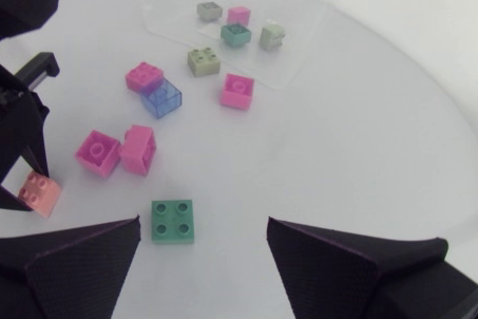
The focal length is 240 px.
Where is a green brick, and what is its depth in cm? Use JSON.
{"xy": [172, 219], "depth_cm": 17.4}
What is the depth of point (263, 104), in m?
0.263
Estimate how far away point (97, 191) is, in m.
0.199
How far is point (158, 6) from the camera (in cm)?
27.2
